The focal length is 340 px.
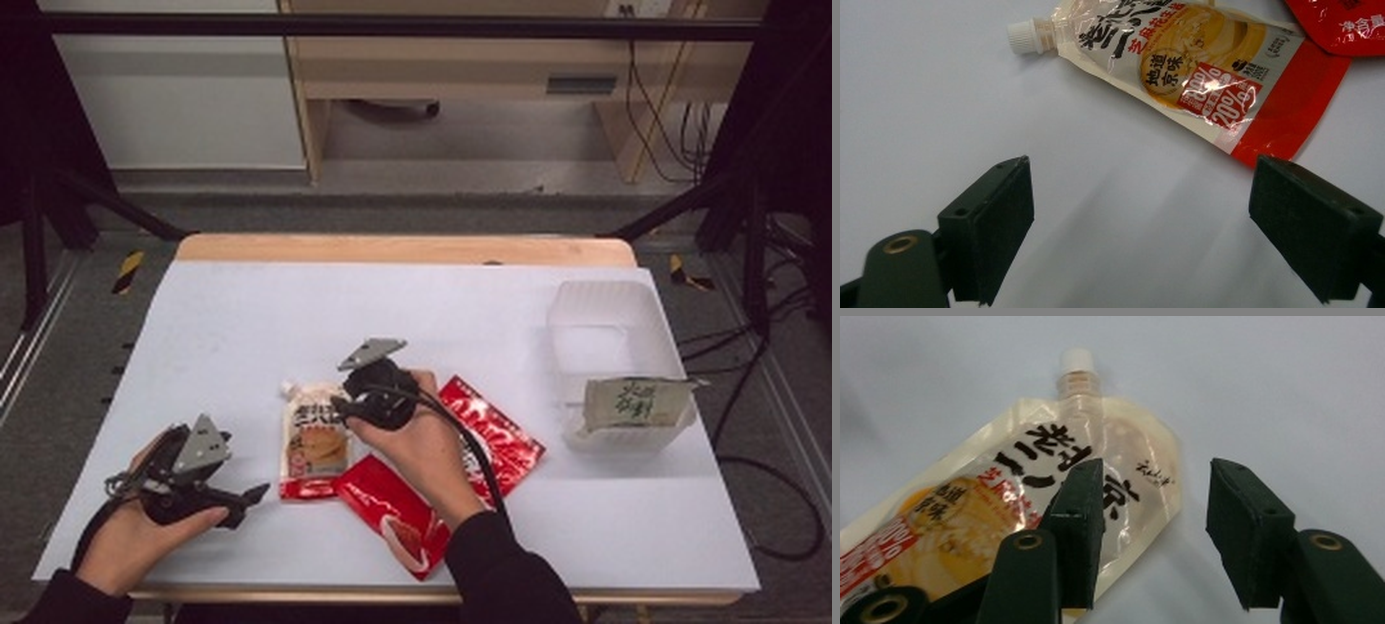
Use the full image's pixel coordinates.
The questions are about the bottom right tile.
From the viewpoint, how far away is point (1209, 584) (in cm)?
13.0

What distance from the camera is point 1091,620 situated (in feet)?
0.411

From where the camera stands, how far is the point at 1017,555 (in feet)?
0.218

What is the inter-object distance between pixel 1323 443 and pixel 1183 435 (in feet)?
0.229

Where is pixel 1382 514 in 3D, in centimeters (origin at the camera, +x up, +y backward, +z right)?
(-2.0, -14.1, 11.8)

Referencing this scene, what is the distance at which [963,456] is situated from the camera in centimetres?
16.1

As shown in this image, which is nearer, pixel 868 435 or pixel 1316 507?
pixel 1316 507

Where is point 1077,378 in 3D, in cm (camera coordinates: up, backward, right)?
(4.4, -16.2, -1.7)

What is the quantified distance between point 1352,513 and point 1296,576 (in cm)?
10.2

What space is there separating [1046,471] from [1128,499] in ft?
0.118

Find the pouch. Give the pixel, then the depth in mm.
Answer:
[988, 511], 130 mm

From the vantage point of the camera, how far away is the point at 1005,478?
138 millimetres

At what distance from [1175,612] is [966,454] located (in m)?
0.116

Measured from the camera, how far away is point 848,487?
15.8 cm

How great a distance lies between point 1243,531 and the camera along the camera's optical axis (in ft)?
0.250

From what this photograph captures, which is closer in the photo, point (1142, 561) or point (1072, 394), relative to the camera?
point (1142, 561)

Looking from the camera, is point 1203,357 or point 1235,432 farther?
point 1203,357

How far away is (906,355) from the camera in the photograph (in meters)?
0.200
